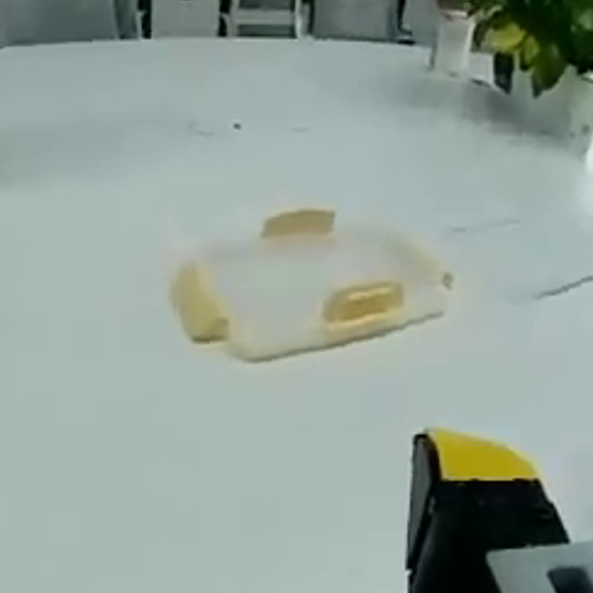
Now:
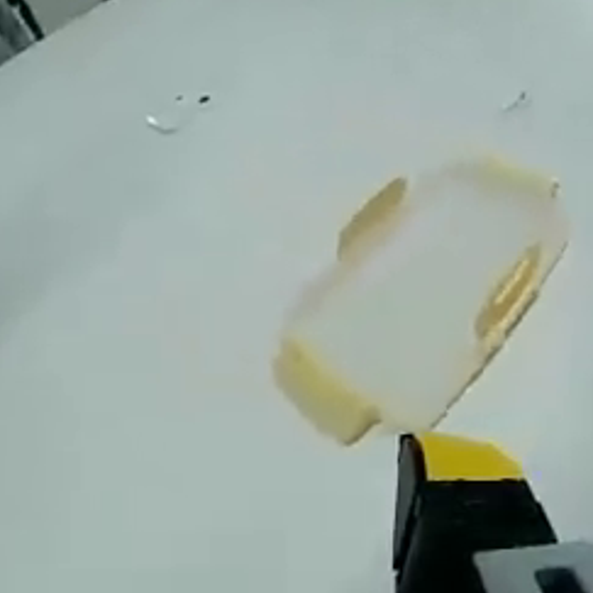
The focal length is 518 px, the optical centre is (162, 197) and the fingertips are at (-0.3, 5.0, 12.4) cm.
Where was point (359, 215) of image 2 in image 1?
[286, 216]
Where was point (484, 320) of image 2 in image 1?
[333, 309]
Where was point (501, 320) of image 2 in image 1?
[352, 320]
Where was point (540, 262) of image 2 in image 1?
[404, 301]
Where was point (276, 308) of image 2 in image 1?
[199, 250]
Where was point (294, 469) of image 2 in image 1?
[149, 337]
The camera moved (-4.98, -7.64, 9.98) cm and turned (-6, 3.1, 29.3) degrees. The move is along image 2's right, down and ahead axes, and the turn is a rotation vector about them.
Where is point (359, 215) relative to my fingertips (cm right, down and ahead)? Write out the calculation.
Match in image 1: (286, 216)
Lens distortion: small
With the camera's turn undone = (286, 216) rotated by (6, -3.1, -29.3) degrees = (239, 108)
Shift in x = 239 - 359 = -120 px
Pixels from centre = 239 - 162 = 77 px
Depth = (focal length * move right - pixels from centre * move ahead) / shift = (518 * (-4.98) - 77 * 9.98) / (-120) = (-2579.64 - 768.46) / (-120) = -3348.1 / (-120) = 27.9 cm
Right of the camera ~ 11.3 cm
Down from the camera ~ 1.1 cm
Offset = (right, down, depth) - fingertips = (11.3, 1.1, 27.9) - (-0.3, 5.0, 12.4) = (11.6, -3.9, 15.5) cm
Would closing now pinch that exact spot? no
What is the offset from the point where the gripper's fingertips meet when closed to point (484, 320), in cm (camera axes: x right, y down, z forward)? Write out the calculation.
Match in image 1: (333, 309)
Lens distortion: too large to triangulate
Depth ~ 20.0 cm
Right of the camera ~ 14.9 cm
Down from the camera ~ 5.7 cm
Offset = (right, down, depth) - fingertips = (14.9, 5.7, 20.0) - (-0.3, 5.0, 12.4) = (15.2, 0.7, 7.6) cm
Would closing now pinch that exact spot? no
